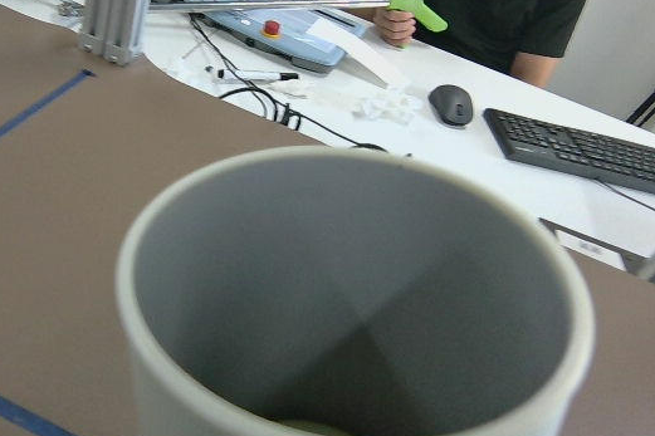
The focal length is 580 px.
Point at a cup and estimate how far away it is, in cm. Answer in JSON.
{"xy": [258, 303], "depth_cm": 17.8}
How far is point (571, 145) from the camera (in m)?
1.01
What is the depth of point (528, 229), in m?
0.14
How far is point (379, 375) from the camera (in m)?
0.19
